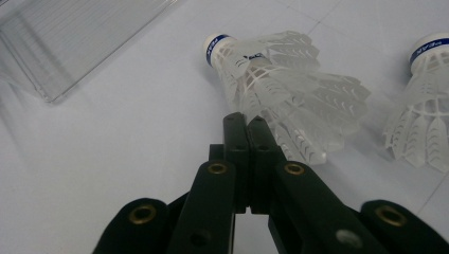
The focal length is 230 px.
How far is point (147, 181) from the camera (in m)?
0.156
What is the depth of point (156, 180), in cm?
15.5
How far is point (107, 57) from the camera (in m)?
0.205
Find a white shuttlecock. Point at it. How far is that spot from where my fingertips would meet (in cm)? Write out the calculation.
Where the fingertips would meet: at (242, 140), depth ≈ 11.2 cm
White shuttlecock: at (415, 132), depth ≈ 13.8 cm
Forward = object depth − fingertip depth = 13.8 − 11.2 = 2.6 cm
Right of the fingertips ≈ 10.7 cm
Down from the fingertips ≈ -0.3 cm
Straight-line distance = √(forward² + right² + down²) = √(2.6² + 10.7² + (-0.3)²) = 11.0 cm
